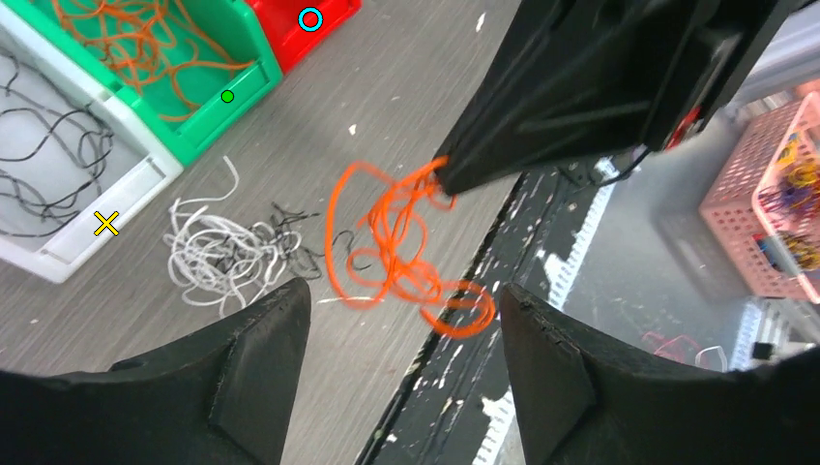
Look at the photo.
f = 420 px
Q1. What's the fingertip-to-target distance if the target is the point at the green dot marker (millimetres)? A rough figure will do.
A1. I'd put it at 279 mm.

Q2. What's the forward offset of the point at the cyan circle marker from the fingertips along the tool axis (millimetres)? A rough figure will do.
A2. 312 mm from the fingertips.

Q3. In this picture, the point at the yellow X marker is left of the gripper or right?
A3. It's left for the point at the yellow X marker.

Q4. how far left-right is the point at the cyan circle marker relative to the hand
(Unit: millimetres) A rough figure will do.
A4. Something like 88 mm left.

